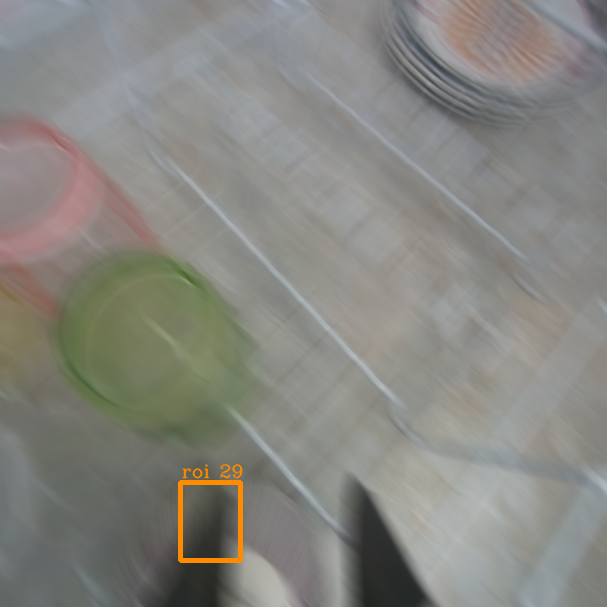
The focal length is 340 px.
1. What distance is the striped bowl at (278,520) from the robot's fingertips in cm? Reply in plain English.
The striped bowl at (278,520) sits 8.6 centimetres from the gripper's fingertips.
